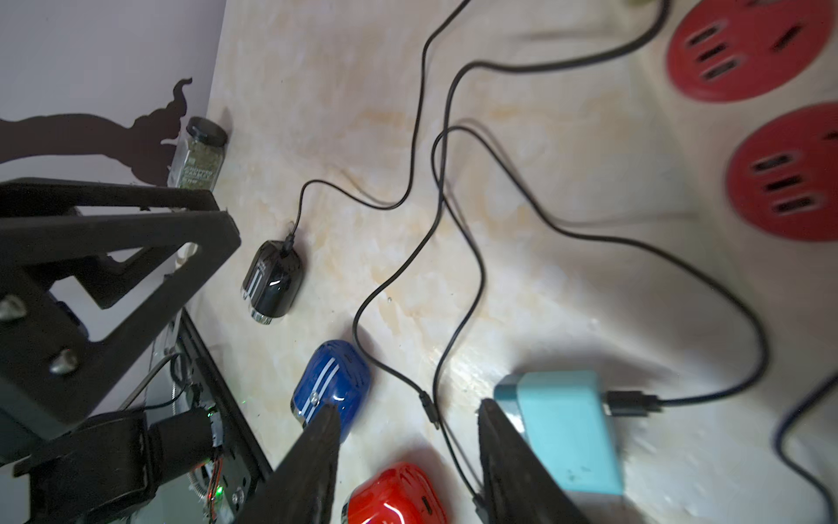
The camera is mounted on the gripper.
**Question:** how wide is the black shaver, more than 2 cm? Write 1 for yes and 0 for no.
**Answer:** 1

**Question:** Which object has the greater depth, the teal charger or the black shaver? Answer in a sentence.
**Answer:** For the teal charger versus the black shaver, the deeper object is the black shaver.

